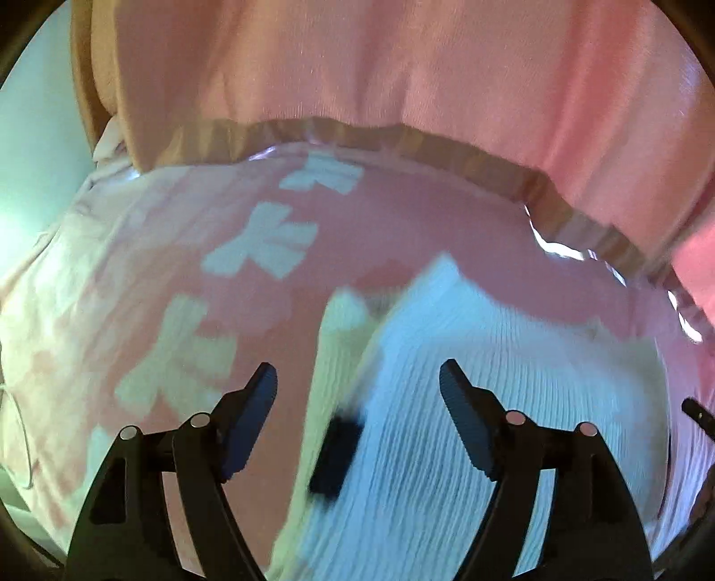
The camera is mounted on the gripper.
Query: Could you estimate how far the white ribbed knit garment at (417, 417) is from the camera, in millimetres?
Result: 176 mm.
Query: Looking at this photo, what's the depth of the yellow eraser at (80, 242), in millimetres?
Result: I can't tell, because I don't see any yellow eraser.
